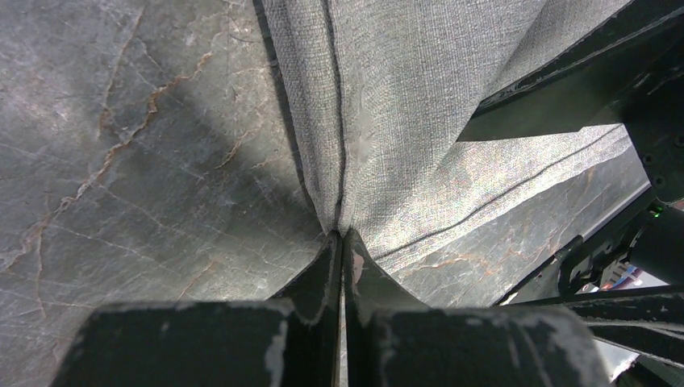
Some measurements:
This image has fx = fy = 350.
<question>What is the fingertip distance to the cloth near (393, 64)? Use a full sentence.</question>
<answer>The gap between the jaw tips and the cloth near (393, 64) is about 7.2 centimetres.</answer>
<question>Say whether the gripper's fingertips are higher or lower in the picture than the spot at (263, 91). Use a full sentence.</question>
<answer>The gripper's fingertips are lower in the picture.</answer>
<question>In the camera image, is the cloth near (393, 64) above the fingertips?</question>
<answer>Yes.</answer>
